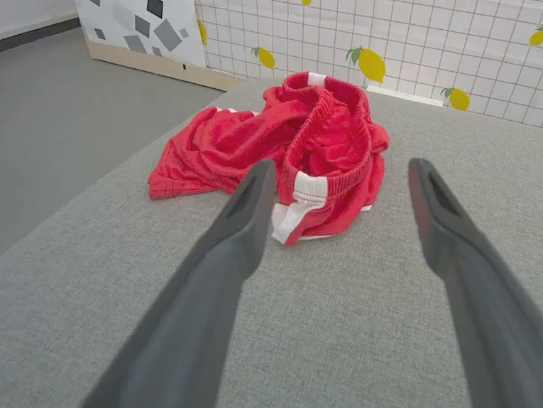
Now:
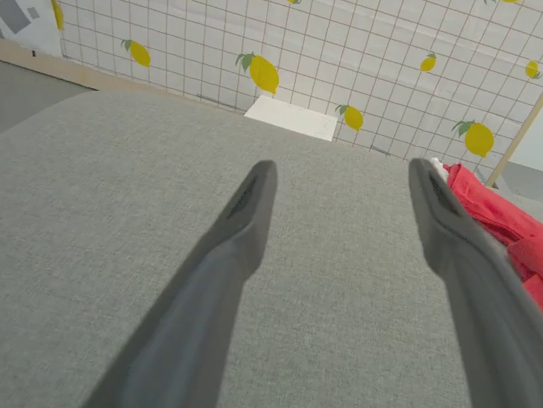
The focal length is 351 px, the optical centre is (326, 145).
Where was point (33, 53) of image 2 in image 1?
[183, 66]
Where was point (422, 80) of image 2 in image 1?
[532, 56]
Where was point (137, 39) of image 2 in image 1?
[264, 46]
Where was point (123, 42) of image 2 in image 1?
[253, 49]
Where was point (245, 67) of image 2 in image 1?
[355, 61]
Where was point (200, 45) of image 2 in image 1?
[315, 45]
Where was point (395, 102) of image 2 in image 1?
[503, 80]
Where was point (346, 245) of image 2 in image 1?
[472, 174]
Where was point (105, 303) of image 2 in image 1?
hidden
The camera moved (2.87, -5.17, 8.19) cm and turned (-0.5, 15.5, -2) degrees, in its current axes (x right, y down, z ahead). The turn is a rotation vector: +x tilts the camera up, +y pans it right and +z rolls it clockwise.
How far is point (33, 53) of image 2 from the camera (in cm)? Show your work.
Same point in image 1: (183, 66)
Lens distortion: too large to triangulate
Depth: about 99.0 cm
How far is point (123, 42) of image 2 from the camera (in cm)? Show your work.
Same point in image 1: (253, 49)
Lens distortion: small
Without the rotation = (253, 49) rotated by (0.5, -15.5, 2) degrees = (149, 31)
Parallax in x = 149 - 123 = 26 px
Pixels from centre = 149 - 326 = -177 px
Depth = (focal length * move right - pixels from centre * move ahead) / parallax = (351 * 2.87 - (-177) * 8.19) / 26 = (1007.37 - (-1449.63)) / 26 = 2457 / 26 = 94.5 cm
